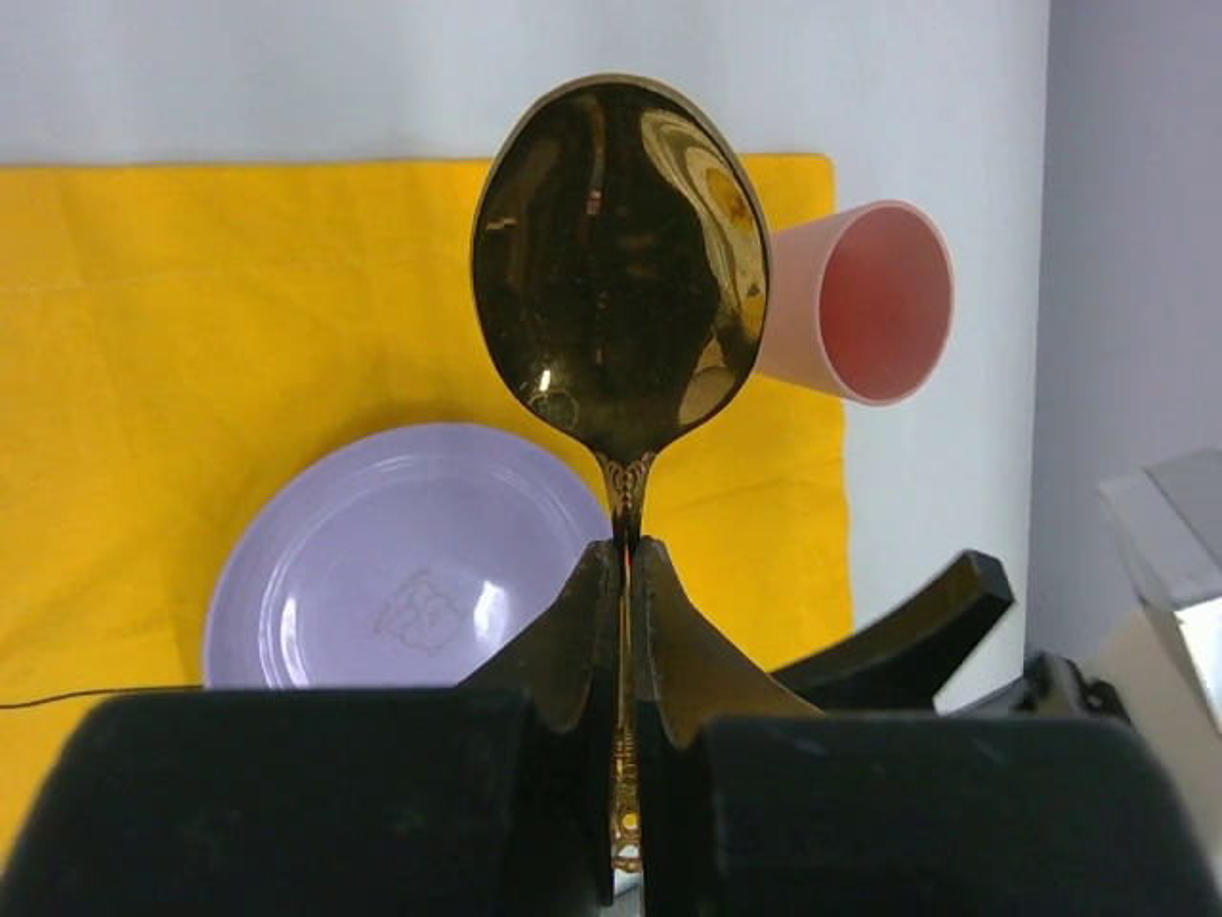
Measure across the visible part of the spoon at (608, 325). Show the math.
Actual size ~ 5.0 cm
Opposite edges: (508, 385), (765, 231)
Size in pixels = sqrt((765 - 508)**2 + (385 - 231)**2) = 300 px
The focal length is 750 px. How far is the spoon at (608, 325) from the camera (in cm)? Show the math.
Distance from the camera = focal length * actual size / size in pixels = 750 * 5.0 / 300 = 12.5 cm
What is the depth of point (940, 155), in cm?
50.0
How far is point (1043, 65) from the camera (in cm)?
54.0
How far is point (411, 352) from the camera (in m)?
0.35
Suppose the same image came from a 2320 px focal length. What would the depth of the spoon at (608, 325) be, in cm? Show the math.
Distance from the camera = focal length * actual size / size in pixels = 2320 * 5.0 / 300 = 38.7 cm
